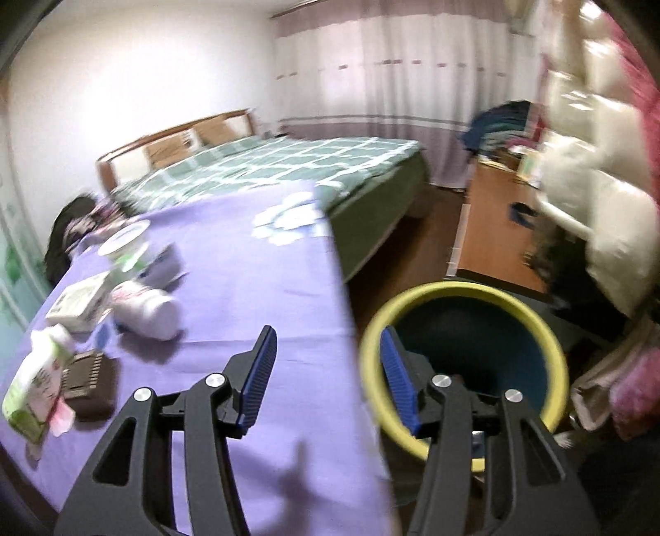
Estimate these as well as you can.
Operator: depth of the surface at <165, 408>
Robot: 6 cm
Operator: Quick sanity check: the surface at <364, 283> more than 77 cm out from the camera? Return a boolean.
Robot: true
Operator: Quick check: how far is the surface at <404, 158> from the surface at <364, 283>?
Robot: 85 cm
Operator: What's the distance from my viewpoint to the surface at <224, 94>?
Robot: 228 cm
